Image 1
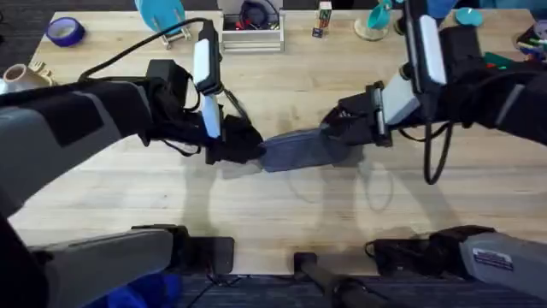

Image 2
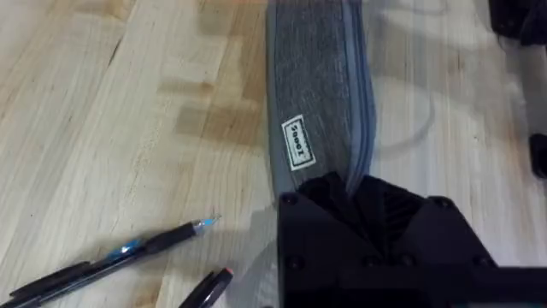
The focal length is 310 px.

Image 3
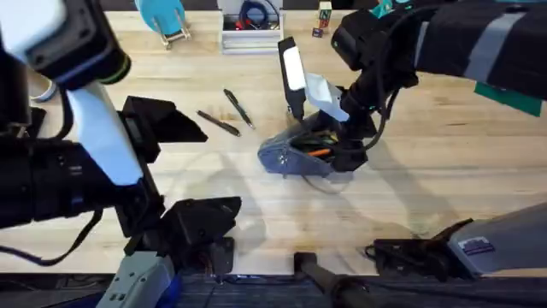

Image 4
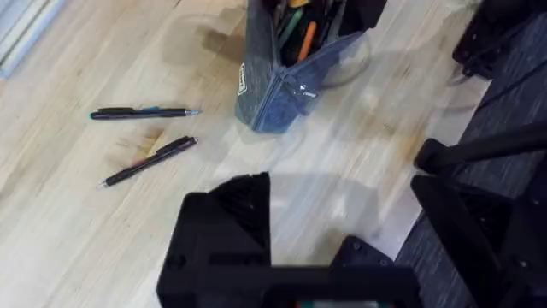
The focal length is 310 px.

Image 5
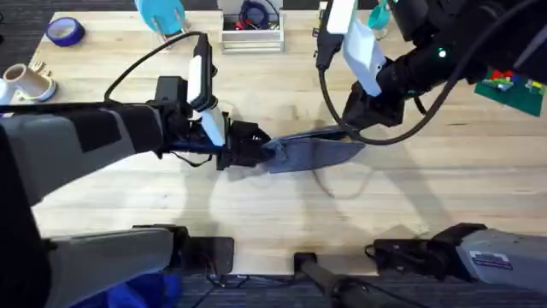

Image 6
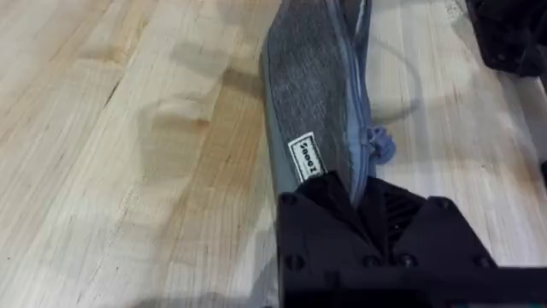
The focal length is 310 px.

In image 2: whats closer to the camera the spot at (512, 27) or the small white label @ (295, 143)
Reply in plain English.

That would be the small white label @ (295, 143).

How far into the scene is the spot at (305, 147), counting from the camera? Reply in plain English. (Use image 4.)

Somewhere near 43.3 cm.

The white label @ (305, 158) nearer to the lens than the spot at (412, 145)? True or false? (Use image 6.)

true

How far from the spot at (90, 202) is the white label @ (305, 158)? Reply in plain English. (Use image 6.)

About 16.0 cm.

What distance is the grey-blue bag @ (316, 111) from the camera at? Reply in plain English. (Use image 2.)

It's about 20.9 cm away.

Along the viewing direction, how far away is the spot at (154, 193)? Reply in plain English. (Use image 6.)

Estimated at 23.7 cm.

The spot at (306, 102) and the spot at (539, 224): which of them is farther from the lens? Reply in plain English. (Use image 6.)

The spot at (539, 224) is further away.

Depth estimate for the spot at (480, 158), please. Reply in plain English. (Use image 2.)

About 29.9 cm.

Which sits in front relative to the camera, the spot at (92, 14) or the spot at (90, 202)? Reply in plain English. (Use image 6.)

It looks like the spot at (90, 202) is nearer.

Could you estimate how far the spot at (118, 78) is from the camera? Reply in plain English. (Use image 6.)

28.5 cm, roughly.

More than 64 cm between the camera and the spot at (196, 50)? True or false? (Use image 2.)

false

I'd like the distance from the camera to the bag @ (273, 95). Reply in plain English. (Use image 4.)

That's 35.3 cm.

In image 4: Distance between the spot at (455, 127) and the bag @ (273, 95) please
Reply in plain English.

Close to 27.7 cm.

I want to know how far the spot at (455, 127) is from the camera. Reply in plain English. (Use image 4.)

44.4 cm from the camera.

